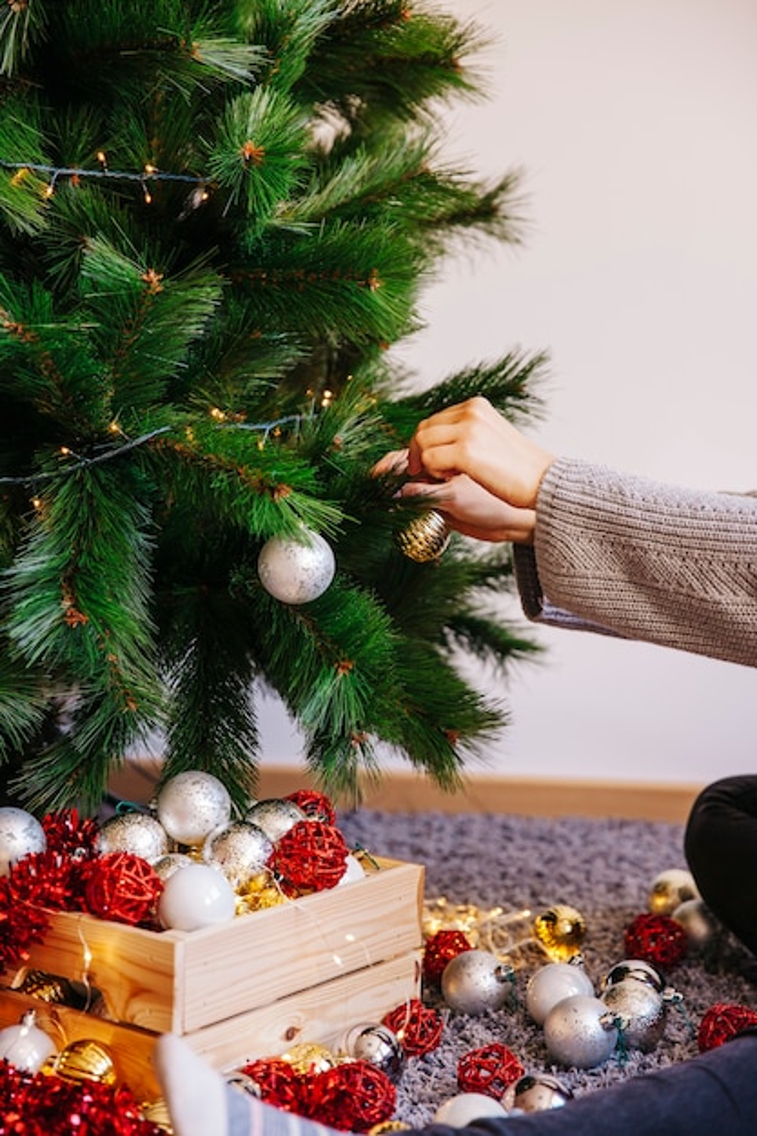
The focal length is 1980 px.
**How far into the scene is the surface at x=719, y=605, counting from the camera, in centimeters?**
162

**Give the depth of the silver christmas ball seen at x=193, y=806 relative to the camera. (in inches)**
62

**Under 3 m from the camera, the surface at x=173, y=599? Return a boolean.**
True

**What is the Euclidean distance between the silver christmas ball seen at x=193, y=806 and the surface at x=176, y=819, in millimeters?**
18

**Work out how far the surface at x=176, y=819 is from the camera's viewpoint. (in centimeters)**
159

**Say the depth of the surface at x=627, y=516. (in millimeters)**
1634

